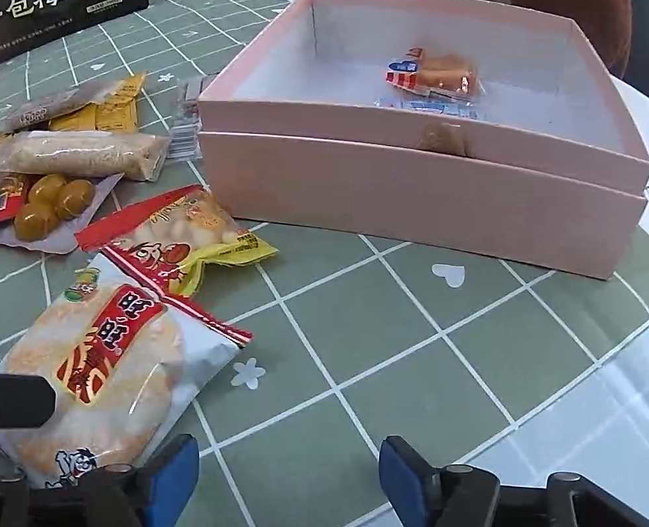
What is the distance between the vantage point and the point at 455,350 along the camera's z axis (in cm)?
19.3

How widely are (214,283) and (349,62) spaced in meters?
0.233

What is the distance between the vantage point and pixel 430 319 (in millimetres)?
204

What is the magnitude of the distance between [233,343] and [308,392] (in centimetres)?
3.4

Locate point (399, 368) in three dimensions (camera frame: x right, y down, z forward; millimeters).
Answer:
(30, 41, 189)

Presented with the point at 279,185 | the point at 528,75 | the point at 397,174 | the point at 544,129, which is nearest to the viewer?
the point at 397,174

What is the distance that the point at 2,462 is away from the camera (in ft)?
0.526

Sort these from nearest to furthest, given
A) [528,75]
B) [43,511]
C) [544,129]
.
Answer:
1. [43,511]
2. [544,129]
3. [528,75]

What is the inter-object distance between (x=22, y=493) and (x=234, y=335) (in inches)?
4.63

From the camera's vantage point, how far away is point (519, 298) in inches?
8.26

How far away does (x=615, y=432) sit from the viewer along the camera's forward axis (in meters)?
0.163

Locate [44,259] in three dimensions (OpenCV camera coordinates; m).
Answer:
(-0.155, -0.006, 0.242)

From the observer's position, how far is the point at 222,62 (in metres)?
0.396

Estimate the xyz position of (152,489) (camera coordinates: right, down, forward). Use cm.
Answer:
(-3.3, 4.3, 8.3)

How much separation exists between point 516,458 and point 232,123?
0.179 m

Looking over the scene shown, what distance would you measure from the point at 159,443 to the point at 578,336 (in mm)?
178

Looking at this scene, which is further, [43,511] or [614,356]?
[614,356]

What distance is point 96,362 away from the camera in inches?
6.50

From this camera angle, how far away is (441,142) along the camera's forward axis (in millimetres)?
191

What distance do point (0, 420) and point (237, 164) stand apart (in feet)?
0.492

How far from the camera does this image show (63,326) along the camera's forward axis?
0.176 meters

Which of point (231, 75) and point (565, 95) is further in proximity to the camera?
point (565, 95)

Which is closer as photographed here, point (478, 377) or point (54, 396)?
point (54, 396)
